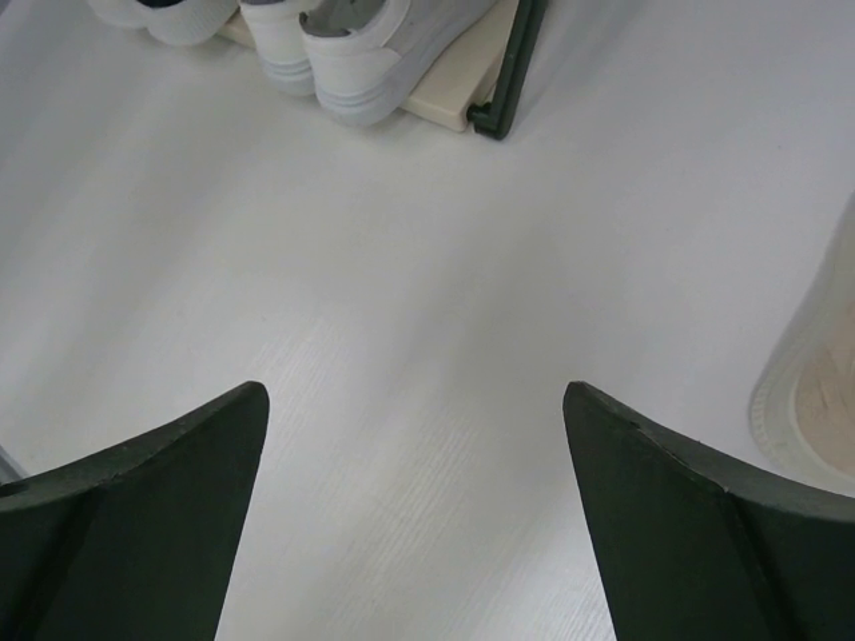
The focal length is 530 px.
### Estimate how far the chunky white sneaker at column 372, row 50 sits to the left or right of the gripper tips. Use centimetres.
3.5 centimetres left, roughly.

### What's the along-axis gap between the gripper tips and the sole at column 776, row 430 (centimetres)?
Something like 6.8 centimetres.

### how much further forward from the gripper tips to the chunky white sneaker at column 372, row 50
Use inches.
That'd be 12.1 inches.

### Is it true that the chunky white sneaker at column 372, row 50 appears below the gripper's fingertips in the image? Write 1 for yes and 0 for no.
0.

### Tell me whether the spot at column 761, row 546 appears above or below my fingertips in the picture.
In the picture, the spot at column 761, row 546 is below the fingertips.

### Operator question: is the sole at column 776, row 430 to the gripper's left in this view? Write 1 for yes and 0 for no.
0

